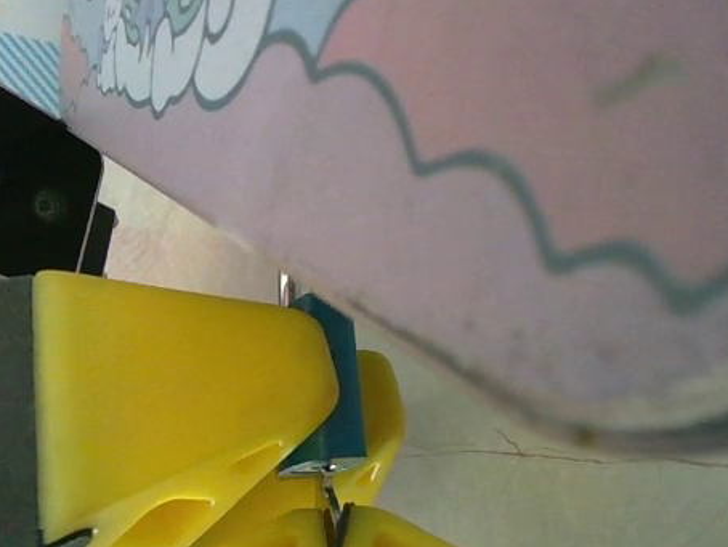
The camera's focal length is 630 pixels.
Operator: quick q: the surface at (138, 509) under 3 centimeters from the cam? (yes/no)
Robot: no
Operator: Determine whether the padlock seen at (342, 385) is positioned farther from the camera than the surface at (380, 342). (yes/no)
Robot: no
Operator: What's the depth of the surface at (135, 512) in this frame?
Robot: I'd say 6.8 centimeters.
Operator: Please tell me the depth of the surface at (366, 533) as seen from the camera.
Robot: Roughly 8.1 centimeters from the viewpoint.
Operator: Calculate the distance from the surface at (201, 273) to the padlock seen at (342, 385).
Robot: Roughly 20.3 centimeters in a straight line.
